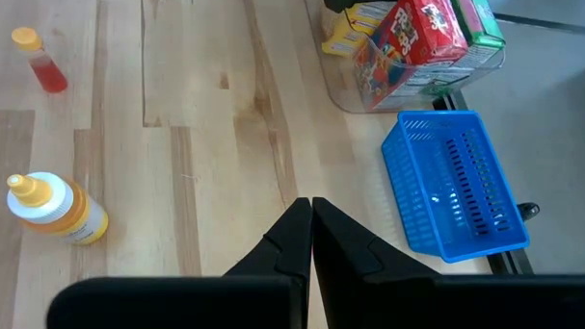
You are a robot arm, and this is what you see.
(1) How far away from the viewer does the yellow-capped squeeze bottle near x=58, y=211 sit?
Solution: I'd estimate 17.6 cm.
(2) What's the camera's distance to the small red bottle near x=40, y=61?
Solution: About 25.0 cm from the camera.
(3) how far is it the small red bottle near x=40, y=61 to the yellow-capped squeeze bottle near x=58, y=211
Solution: Approximately 15.2 cm.
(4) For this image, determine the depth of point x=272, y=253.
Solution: 6.7 cm.
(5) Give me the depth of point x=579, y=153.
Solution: Roughly 186.1 cm.
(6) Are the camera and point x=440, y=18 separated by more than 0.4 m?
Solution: No
